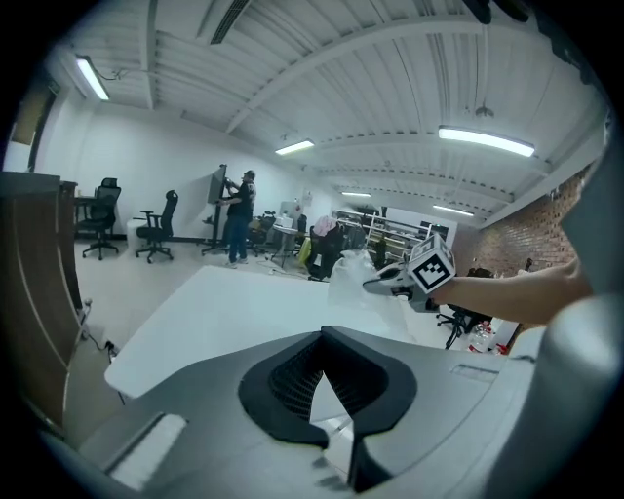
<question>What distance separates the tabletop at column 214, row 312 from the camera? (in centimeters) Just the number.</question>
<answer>35.3</answer>
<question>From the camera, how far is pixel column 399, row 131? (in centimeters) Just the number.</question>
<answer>175.3</answer>
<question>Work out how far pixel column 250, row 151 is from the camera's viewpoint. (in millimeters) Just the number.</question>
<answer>3080</answer>
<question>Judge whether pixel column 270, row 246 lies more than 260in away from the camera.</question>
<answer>No</answer>
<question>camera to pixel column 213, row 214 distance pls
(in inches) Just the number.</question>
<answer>117.0</answer>
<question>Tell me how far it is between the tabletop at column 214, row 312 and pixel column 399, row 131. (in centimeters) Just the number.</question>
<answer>299.8</answer>
